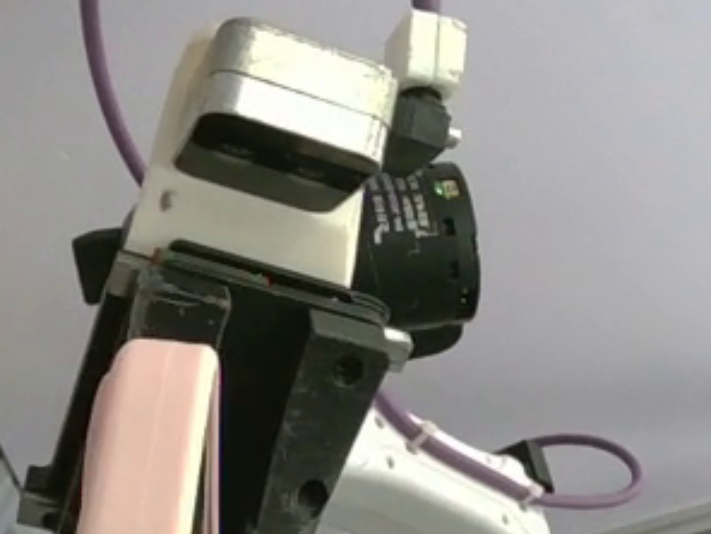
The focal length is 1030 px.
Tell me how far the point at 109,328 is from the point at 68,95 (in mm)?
544

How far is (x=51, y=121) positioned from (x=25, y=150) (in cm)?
3.1

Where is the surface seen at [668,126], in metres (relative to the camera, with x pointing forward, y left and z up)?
(0.786, -0.222, 0.098)

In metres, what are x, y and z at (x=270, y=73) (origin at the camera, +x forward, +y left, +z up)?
(0.227, 0.019, 0.041)

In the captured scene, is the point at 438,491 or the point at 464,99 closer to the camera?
the point at 438,491

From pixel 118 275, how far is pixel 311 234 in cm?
5.0

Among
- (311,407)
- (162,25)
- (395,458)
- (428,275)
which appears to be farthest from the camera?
(162,25)

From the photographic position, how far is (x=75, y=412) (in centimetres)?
27.2

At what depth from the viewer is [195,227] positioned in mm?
262

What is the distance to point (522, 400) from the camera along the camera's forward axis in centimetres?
84.0

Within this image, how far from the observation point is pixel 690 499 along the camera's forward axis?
0.858 metres

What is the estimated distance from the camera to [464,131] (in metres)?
0.786

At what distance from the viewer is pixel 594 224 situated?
2.635 ft

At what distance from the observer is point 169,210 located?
0.860 feet

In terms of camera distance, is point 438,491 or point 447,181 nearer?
point 447,181

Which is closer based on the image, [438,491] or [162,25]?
[438,491]

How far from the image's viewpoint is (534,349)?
82.9cm

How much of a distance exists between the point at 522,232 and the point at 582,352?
0.356 ft

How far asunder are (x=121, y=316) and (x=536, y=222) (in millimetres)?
579

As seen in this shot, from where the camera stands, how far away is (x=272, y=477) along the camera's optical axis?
24.6 centimetres

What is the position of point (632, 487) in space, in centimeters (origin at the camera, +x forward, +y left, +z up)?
(83.9, -22.0, -17.8)

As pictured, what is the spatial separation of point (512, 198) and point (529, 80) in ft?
0.279

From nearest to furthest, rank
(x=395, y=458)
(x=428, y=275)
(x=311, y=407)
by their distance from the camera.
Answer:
(x=311, y=407), (x=428, y=275), (x=395, y=458)
